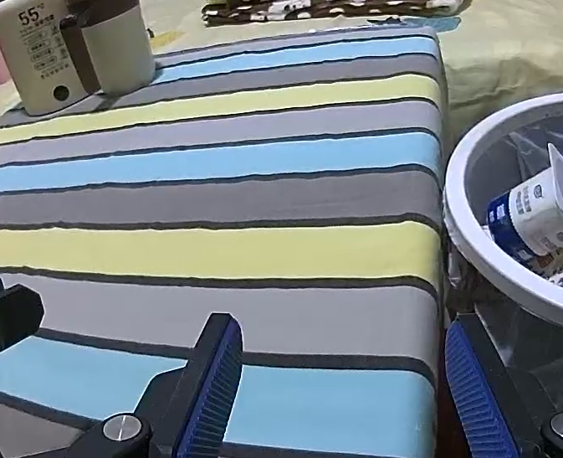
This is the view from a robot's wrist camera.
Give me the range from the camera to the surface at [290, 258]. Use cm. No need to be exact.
30 cm.
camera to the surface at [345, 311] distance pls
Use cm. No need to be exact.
26 cm.
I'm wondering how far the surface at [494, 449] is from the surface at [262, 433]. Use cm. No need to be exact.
16 cm.
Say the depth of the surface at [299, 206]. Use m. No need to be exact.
0.34 m.
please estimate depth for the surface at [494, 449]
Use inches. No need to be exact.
3 in.
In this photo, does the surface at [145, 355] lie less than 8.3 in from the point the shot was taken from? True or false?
False.
